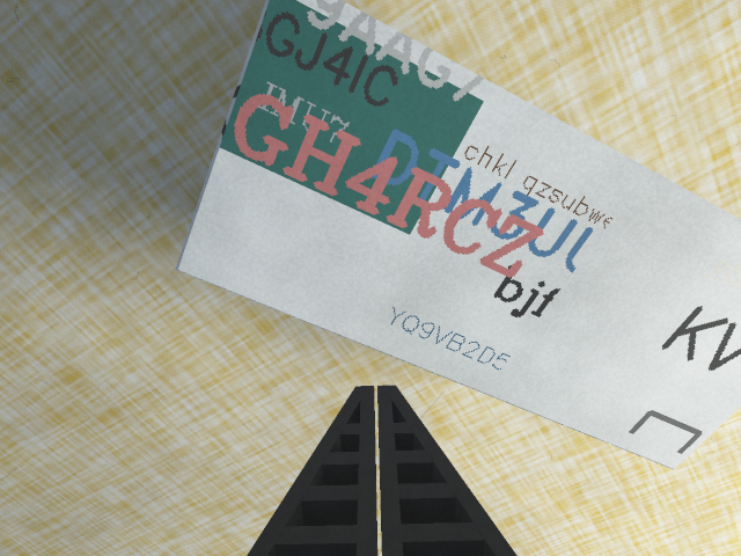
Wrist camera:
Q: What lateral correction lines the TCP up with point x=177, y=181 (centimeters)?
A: To be in line with point x=177, y=181, the fingertips should slide 6.5 cm left.
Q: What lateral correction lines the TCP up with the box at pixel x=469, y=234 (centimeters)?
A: To be in line with the box at pixel x=469, y=234, the fingertips should slide 2.2 cm right.
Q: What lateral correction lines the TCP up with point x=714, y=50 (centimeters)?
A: To be in line with point x=714, y=50, the fingertips should slide 10.0 cm right.
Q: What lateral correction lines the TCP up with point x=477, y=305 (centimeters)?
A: To be in line with point x=477, y=305, the fingertips should slide 2.6 cm right.
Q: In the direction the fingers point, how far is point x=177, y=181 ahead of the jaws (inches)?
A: The fingertips would draw even with point x=177, y=181 after a forward move of 2.3 in.
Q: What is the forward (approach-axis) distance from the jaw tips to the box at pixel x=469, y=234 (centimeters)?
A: The box at pixel x=469, y=234 lies ahead of the gripper tips, along the gripper axis, by 0.7 cm.
